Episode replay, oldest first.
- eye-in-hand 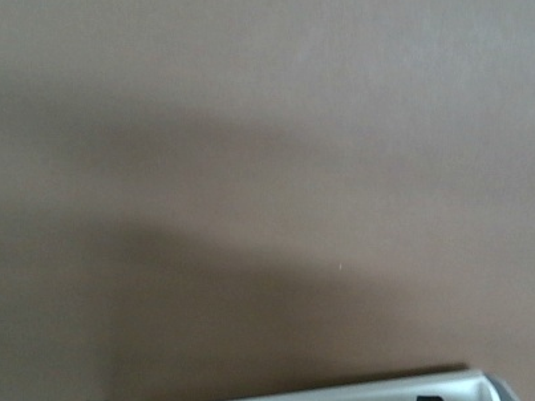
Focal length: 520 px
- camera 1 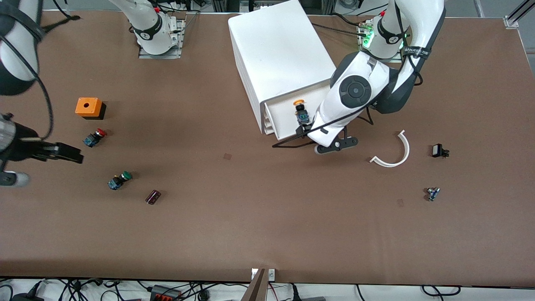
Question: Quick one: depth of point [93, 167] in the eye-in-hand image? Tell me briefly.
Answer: Somewhere near 325 mm.

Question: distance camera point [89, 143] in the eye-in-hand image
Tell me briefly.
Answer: Point [89, 143] in the eye-in-hand image sits about 321 mm away.

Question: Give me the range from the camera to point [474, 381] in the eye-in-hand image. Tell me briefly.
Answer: About 335 mm.

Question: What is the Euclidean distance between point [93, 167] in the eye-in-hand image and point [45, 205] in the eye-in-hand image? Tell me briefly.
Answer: Close to 40 mm.

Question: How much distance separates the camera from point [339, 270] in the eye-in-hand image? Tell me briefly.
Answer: 339 mm or so.

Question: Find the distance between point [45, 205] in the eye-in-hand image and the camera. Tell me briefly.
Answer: Maybe 331 mm.

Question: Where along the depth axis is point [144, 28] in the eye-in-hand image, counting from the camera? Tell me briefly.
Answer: About 305 mm.

